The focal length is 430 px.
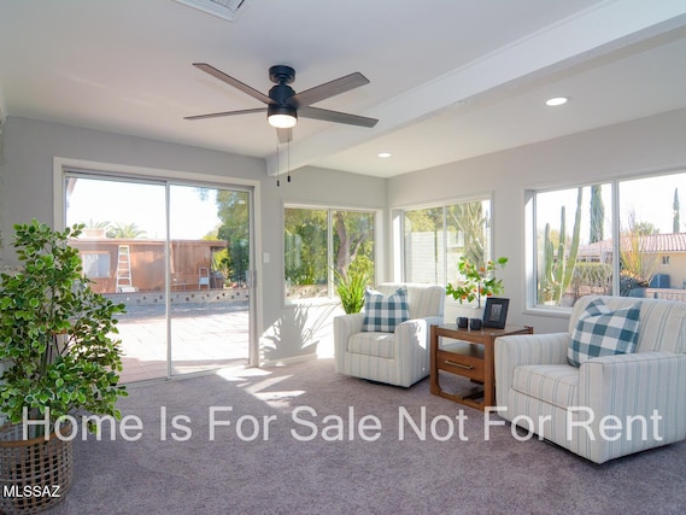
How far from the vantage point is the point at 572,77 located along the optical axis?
2.78m

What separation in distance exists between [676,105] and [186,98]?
3.63 metres

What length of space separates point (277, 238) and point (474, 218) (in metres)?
2.29

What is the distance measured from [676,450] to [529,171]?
2659 mm

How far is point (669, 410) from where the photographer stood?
8.58 ft

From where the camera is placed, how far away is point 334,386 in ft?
13.1

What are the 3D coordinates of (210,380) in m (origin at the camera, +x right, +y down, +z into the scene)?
(-1.32, 1.23, 4.29)

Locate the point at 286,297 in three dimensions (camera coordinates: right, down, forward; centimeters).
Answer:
(-68, 48, 516)

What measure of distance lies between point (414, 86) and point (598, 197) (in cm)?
220

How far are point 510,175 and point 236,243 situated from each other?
303 centimetres

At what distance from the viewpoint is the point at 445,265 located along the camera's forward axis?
17.8ft

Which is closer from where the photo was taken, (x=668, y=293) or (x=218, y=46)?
(x=218, y=46)

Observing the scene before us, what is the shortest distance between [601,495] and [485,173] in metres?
3.37

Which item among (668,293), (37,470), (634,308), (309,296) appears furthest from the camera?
(309,296)

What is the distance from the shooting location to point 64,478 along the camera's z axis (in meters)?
2.19

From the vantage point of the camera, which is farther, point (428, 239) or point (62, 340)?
point (428, 239)

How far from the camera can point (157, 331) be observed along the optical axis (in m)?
4.28

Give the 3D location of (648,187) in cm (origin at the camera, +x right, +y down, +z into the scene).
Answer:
(258, -59, 366)

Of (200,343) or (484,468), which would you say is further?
(200,343)

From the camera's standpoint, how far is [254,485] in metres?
2.30

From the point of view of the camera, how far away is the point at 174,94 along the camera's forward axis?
9.88ft

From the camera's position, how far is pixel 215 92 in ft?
9.74

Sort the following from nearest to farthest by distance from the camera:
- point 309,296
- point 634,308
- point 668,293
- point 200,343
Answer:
point 634,308
point 668,293
point 200,343
point 309,296
